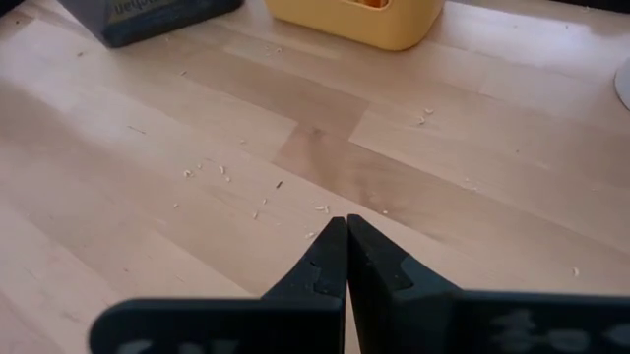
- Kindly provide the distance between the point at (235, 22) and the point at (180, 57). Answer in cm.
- That's roughly 7.7 cm.
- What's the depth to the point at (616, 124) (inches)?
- 9.7 in.
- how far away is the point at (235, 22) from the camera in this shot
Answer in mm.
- It's 372 mm away.
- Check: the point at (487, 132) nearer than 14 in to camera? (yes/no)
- Yes
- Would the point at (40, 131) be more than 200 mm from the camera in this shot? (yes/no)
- Yes
